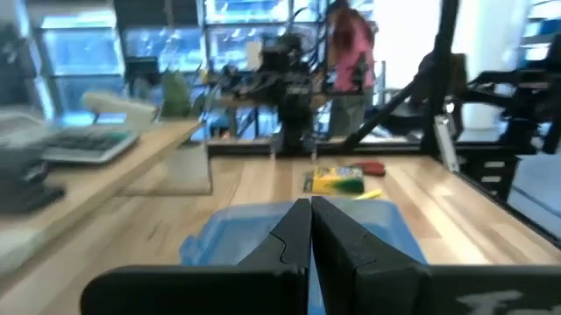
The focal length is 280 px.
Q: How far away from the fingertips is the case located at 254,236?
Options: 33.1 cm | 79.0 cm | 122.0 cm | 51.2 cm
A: 33.1 cm
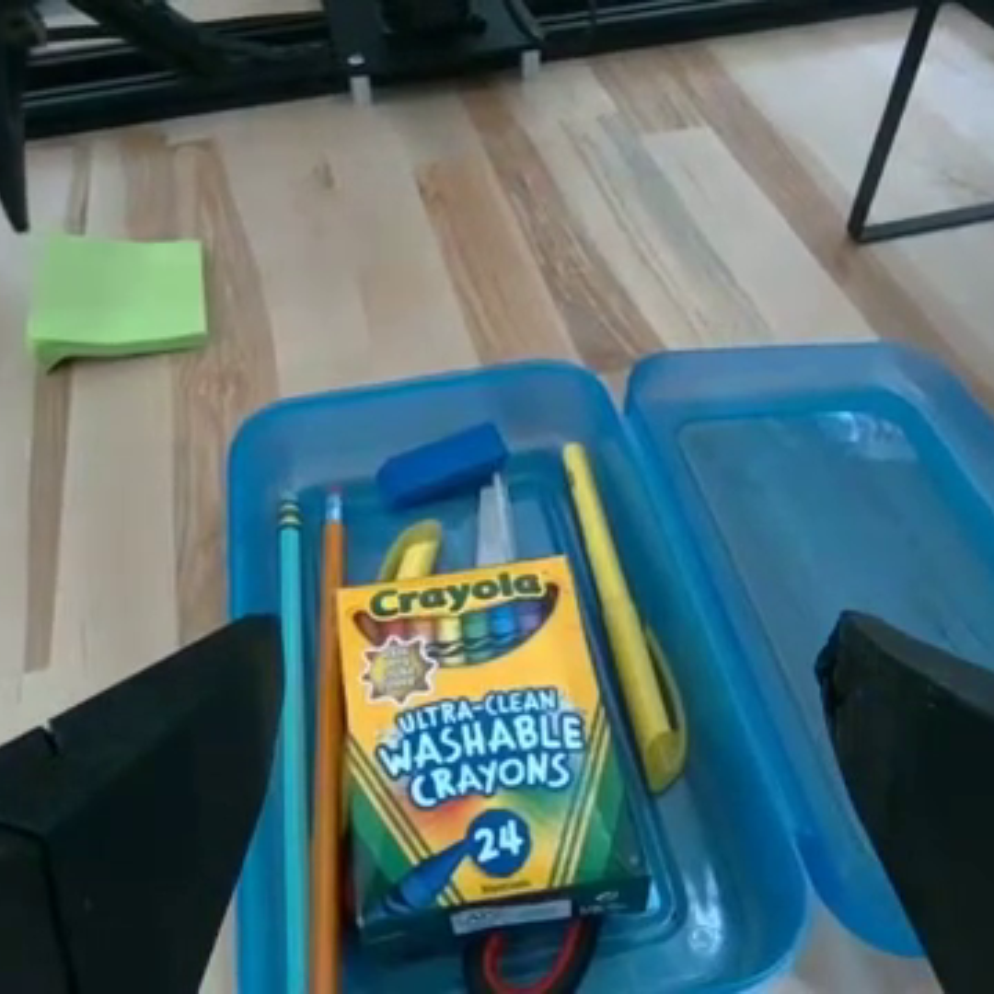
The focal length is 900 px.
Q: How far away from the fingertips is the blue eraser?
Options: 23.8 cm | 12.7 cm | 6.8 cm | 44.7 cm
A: 23.8 cm
